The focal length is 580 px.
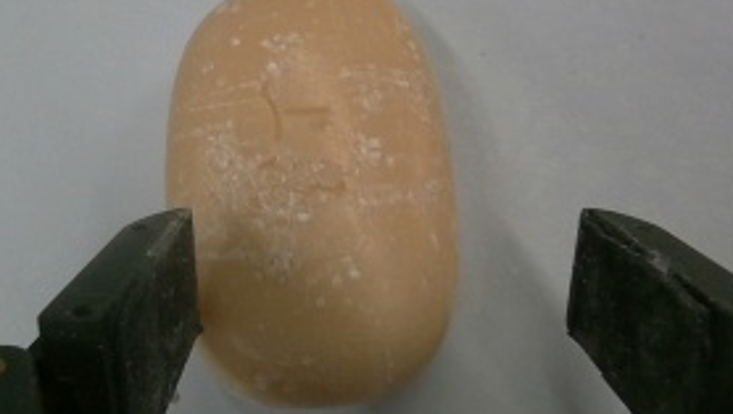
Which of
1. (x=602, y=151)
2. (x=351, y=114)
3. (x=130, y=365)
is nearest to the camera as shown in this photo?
(x=130, y=365)

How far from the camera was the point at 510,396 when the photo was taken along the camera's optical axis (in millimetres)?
115

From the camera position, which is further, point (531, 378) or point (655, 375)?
point (531, 378)

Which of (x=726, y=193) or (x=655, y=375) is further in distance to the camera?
(x=726, y=193)

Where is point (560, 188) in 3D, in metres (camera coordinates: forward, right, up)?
(0.126, 0.042, 0.004)

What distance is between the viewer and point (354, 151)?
0.342 ft

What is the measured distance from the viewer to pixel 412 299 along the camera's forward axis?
0.101 m

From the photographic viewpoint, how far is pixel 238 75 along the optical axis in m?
0.111

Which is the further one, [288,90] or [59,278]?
[59,278]

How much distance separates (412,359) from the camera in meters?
0.102

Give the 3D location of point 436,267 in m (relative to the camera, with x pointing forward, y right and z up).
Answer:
(0.103, 0.012, -0.011)

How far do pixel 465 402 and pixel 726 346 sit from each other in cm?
5.9

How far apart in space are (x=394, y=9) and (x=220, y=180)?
0.051m

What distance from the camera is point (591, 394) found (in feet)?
0.375

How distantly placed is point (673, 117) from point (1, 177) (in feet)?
0.525

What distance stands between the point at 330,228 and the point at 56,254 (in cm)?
7.5

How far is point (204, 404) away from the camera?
120mm

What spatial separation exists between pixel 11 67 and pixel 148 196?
0.188ft

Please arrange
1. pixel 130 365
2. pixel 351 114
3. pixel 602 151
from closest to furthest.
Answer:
pixel 130 365 < pixel 351 114 < pixel 602 151

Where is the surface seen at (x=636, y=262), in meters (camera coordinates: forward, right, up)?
(0.079, 0.036, -0.008)

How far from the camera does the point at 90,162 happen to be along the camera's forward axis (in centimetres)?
13.9

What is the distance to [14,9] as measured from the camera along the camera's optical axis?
0.505ft

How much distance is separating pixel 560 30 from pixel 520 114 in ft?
0.077
